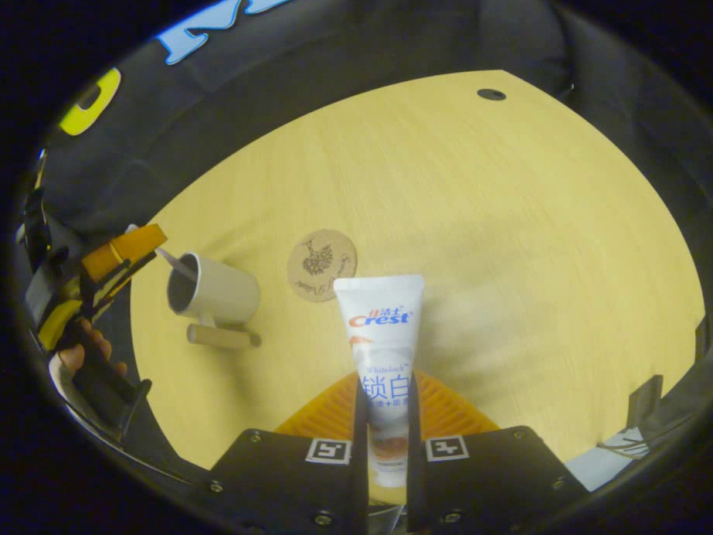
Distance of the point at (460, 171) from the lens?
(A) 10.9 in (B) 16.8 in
(A)
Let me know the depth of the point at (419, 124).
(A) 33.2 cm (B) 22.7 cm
(A)
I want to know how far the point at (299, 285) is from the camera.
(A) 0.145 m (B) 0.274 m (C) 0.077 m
(B)
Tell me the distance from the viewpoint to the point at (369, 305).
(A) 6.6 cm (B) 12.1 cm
(B)
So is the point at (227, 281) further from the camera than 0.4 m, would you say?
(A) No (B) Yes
(A)
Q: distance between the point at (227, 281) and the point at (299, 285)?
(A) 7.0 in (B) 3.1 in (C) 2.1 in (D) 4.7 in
(B)
